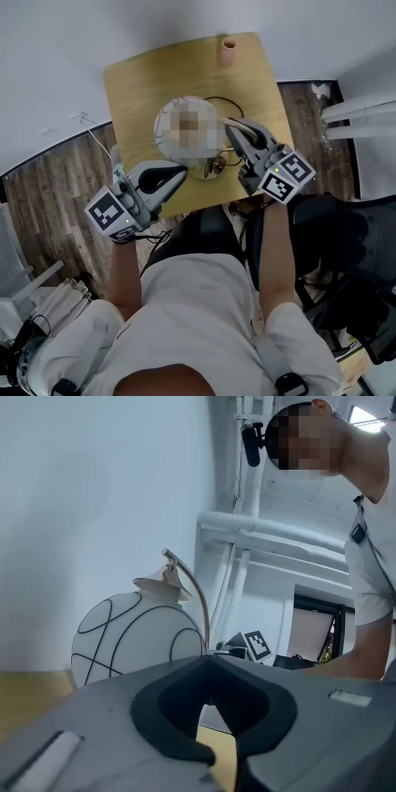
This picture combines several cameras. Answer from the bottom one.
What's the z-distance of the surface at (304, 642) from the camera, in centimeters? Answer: 154.3 cm
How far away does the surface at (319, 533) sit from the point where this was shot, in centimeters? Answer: 135.4 cm
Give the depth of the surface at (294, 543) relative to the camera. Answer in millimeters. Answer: 1124 mm
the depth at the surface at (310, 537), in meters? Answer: 0.930 m
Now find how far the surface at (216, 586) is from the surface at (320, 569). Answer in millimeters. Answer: 1305 mm
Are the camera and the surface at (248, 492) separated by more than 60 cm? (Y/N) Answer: Y
